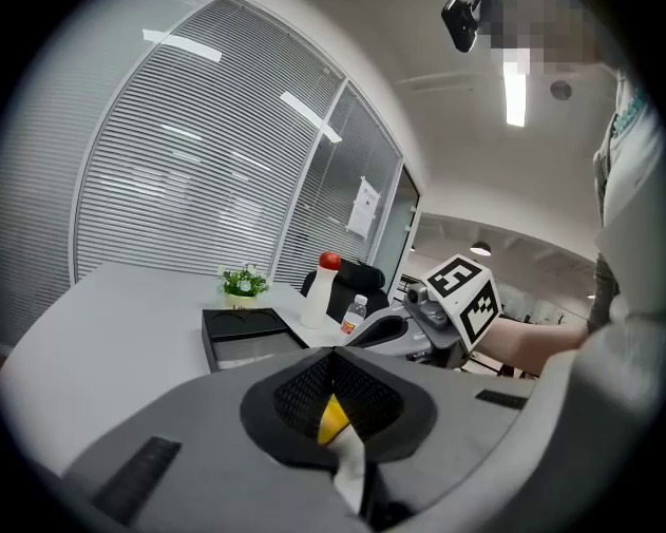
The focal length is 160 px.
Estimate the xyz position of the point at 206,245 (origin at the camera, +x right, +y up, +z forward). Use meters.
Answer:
(-0.648, 0.107, 0.686)

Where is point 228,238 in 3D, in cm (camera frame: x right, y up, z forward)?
(-56.0, 15.2, 75.7)

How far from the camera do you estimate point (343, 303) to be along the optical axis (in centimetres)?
89.7

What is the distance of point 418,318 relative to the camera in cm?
17.5

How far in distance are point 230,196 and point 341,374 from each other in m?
0.919

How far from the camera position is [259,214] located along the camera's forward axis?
2.732 ft

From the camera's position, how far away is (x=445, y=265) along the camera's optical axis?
7.19 inches

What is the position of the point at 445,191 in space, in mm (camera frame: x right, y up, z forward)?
(1909, 1269, 2209)

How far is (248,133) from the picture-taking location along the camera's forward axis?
2.086ft

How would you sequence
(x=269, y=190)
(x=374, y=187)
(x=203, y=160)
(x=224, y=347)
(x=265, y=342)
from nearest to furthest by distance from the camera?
1. (x=224, y=347)
2. (x=265, y=342)
3. (x=203, y=160)
4. (x=269, y=190)
5. (x=374, y=187)

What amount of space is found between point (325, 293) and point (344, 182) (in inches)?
39.40

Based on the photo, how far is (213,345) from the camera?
0.842 ft

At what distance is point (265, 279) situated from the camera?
20.04 inches

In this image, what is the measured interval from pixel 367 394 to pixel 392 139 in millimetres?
2103

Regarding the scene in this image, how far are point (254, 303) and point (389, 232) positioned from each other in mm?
2052

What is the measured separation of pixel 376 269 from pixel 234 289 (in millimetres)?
754

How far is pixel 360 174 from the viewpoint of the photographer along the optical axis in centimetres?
129.2

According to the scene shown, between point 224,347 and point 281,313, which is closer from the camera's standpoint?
point 224,347

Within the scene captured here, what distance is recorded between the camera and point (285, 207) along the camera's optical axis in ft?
3.032

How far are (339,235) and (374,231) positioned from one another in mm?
564

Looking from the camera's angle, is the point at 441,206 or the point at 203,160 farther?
the point at 441,206

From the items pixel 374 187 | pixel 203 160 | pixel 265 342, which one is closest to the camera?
pixel 265 342

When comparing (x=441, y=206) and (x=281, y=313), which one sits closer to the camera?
(x=281, y=313)
